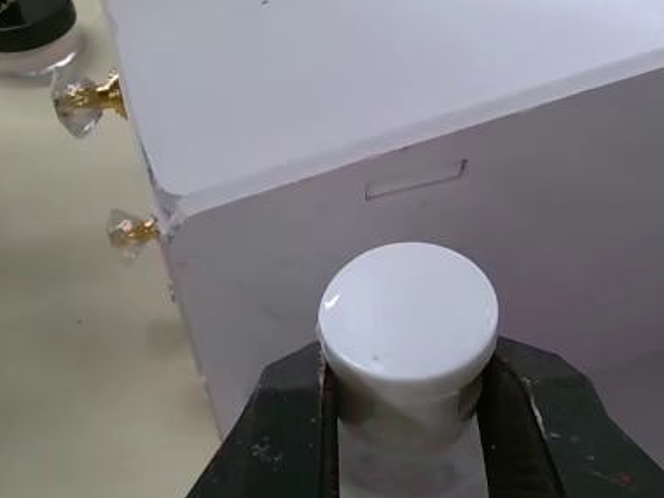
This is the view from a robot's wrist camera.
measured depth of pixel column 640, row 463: 2.5 inches.
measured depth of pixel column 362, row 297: 3.6 inches.
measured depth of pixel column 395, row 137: 5.2 inches.
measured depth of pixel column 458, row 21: 6.3 inches.
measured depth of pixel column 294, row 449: 2.7 inches.
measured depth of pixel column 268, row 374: 3.3 inches.
